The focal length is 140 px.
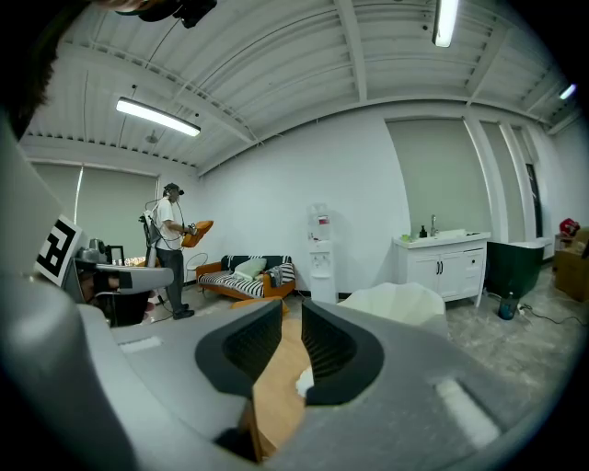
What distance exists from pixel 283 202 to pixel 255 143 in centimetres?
122.2

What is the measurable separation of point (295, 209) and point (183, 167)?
2.890 metres

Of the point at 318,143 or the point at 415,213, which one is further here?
the point at 318,143

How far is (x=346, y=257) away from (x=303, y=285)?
0.763 meters

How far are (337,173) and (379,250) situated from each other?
3.683ft

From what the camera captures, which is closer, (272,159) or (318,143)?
(318,143)

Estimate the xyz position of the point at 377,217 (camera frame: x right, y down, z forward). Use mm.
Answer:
(1042, -192, 1520)

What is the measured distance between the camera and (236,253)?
2.563m

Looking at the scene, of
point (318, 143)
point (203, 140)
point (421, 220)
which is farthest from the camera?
point (203, 140)

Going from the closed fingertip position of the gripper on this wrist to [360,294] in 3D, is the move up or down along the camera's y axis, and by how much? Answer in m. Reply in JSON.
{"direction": "down", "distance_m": 0.495}

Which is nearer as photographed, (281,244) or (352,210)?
(352,210)

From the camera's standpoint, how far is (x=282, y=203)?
207.6 cm

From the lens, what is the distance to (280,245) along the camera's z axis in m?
2.129

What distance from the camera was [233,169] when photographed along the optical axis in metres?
2.536

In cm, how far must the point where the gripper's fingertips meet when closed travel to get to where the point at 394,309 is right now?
122.7

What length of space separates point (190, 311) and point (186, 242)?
0.941 m

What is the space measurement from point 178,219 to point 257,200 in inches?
75.10

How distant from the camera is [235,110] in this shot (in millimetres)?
1541

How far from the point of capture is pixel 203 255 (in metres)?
2.806

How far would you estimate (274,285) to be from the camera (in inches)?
59.21

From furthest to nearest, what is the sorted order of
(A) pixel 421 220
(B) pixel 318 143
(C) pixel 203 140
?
(C) pixel 203 140 → (B) pixel 318 143 → (A) pixel 421 220

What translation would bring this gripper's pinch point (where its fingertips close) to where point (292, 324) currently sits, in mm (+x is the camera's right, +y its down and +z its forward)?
(11, 464, 603)

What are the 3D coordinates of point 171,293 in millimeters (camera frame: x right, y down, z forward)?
(-1492, 755, 1336)

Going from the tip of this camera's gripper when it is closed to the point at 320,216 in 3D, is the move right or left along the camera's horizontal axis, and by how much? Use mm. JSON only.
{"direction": "right", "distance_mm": 342}

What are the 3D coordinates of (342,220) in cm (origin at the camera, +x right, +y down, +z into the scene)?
(65.6, -16.8, 171.3)

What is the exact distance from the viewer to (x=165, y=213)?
132.9 cm

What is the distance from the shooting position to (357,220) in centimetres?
163.0
